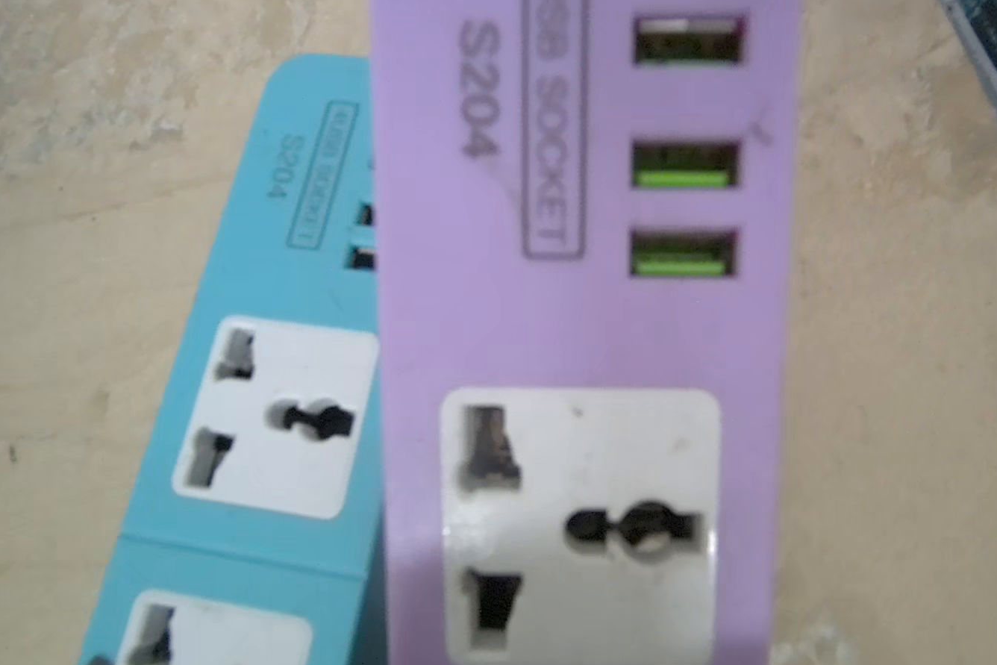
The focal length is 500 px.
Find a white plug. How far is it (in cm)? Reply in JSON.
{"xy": [272, 436], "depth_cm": 9.7}
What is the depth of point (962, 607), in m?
0.112
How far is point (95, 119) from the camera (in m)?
0.155
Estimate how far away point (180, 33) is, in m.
0.161
